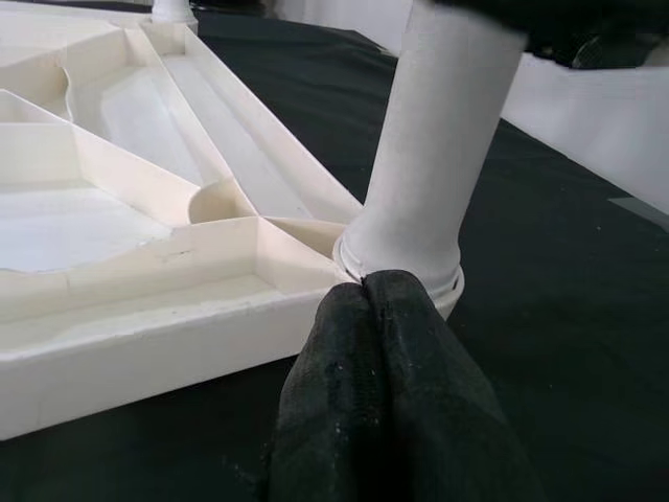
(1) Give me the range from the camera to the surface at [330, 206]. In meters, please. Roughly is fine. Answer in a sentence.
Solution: In this image, the depth of the surface at [330, 206] is roughly 0.22 m.
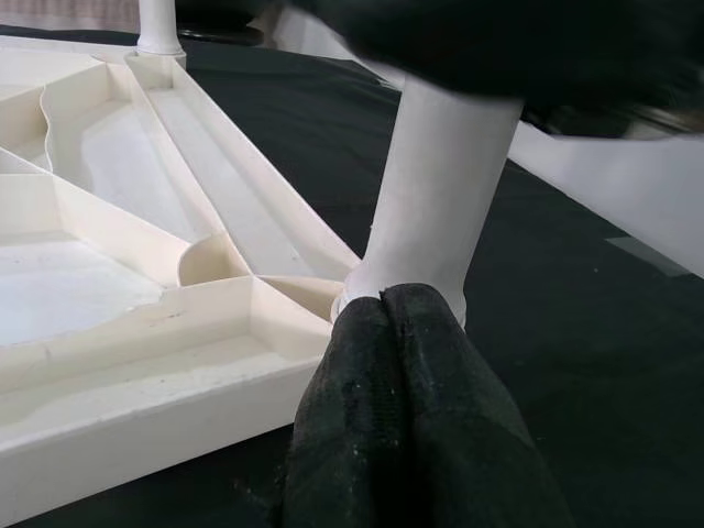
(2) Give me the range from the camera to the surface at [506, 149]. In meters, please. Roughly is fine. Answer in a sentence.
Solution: In this image, the depth of the surface at [506, 149] is roughly 0.13 m.
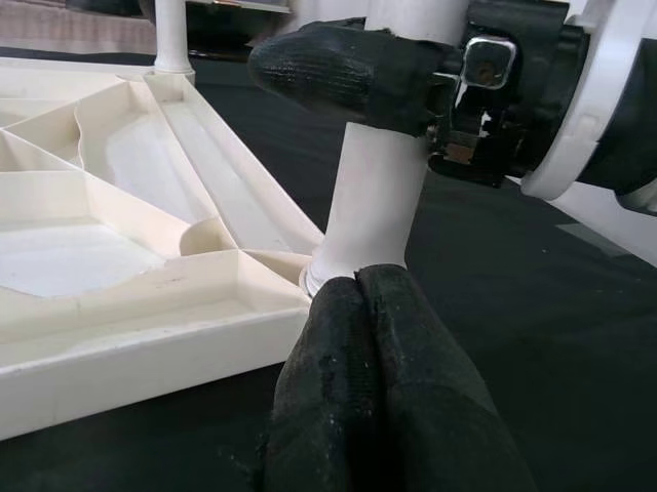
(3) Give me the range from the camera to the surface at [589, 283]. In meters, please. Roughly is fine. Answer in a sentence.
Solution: In this image, the depth of the surface at [589, 283] is roughly 0.31 m.
